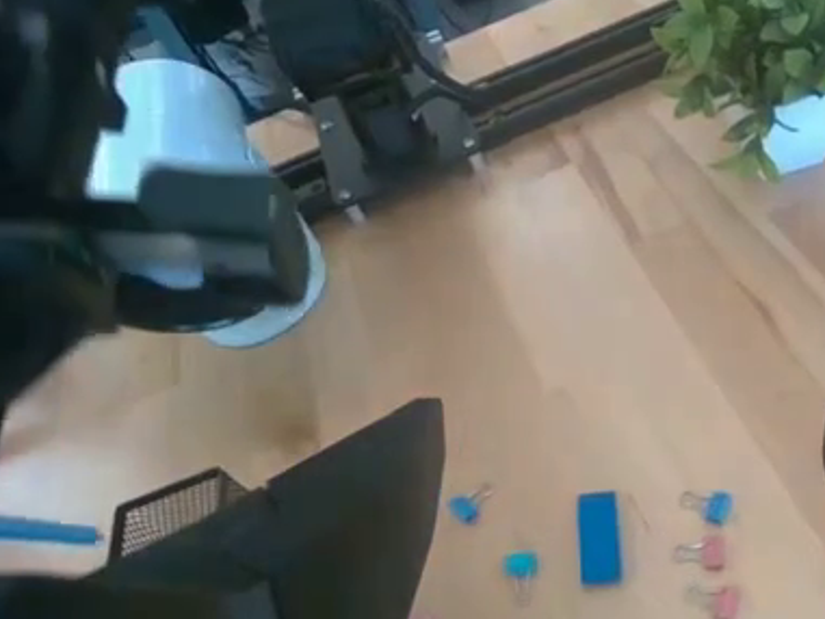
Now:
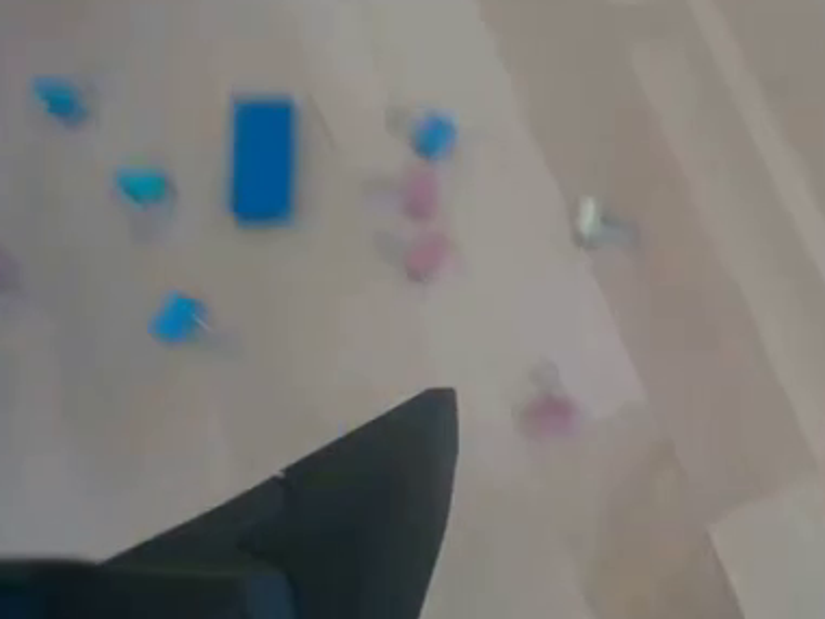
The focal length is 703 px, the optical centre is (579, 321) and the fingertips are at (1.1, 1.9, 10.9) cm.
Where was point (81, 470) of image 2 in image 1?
out of view
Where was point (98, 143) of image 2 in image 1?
[490, 537]
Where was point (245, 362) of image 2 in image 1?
out of view
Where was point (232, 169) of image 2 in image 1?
[579, 548]
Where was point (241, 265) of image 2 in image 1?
out of view
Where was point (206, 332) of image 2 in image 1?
out of view
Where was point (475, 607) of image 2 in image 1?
out of view
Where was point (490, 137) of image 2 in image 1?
[759, 502]
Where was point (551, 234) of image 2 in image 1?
[822, 578]
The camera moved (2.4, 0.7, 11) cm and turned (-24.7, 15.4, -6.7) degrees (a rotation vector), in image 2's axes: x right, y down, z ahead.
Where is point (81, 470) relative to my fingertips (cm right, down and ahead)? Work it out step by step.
Same point in image 1: out of view, so can't triangulate
Depth ≈ 23.6 cm
Right of the camera ≈ -17.0 cm
Down from the camera ≈ 5.1 cm
From the fingertips = (right, down, depth) - fingertips = (-17.0, 5.1, 23.6) - (1.1, 1.9, 10.9) = (-18.1, 3.2, 12.7) cm
Between the fingers? no
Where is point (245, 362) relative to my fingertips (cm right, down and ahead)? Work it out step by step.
Same point in image 1: out of view, so can't triangulate
Depth ≈ 24.9 cm
Right of the camera = (x - centre x) · depth / focal length = (245 - 579) · 24.9 / 703 = -11.8 cm
Down from the camera = (y - centre y) · depth / focal length = (362 - 321) · 24.9 / 703 = 1.5 cm
From the fingertips = (right, down, depth) - fingertips = (-11.8, 1.5, 24.9) - (1.1, 1.9, 10.9) = (-12.9, -0.4, 14.0) cm
Between the fingers? no
